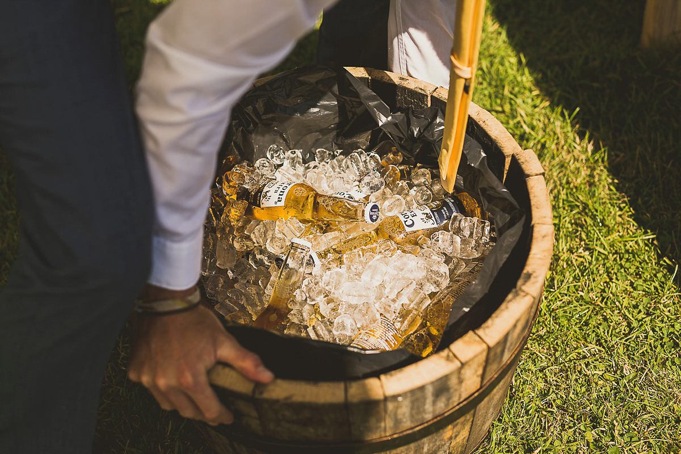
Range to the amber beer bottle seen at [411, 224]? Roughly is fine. About 31 in from the camera.
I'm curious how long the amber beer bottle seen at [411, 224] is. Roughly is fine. 9 in or so.
